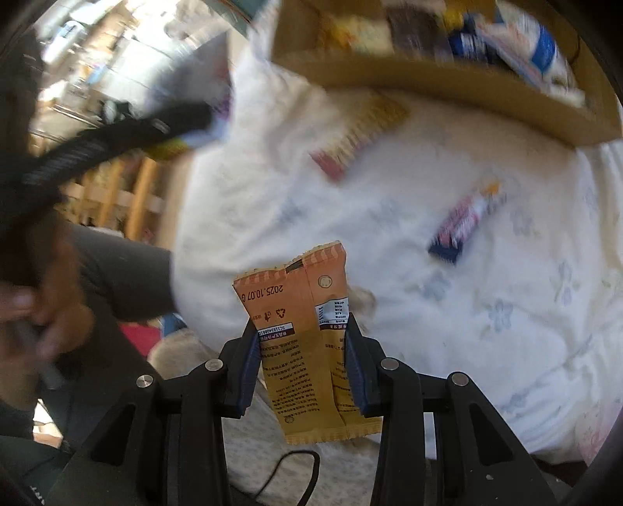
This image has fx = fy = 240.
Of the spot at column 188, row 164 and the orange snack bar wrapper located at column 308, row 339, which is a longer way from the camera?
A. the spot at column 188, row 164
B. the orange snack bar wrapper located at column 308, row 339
A
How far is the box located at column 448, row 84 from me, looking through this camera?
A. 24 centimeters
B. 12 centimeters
B
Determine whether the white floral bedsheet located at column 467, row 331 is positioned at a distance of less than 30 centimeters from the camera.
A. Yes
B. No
A
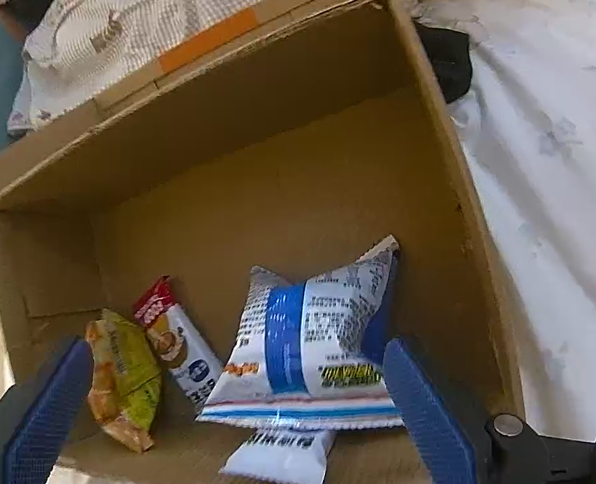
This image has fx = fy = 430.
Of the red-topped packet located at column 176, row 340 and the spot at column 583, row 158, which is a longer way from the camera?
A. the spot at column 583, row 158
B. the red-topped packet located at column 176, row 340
B
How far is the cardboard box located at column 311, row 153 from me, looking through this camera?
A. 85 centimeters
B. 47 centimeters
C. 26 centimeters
C
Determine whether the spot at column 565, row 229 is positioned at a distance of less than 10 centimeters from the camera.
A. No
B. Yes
A
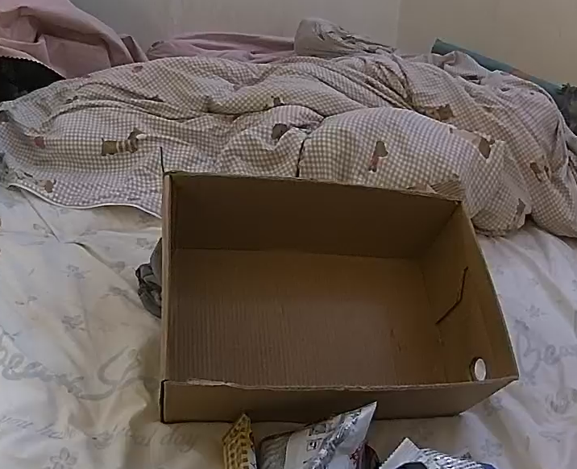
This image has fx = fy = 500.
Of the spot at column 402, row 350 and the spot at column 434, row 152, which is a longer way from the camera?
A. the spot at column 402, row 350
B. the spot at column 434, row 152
B
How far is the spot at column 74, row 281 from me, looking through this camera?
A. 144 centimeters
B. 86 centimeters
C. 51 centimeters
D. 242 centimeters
C
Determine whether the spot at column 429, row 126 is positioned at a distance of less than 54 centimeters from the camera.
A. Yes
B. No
B
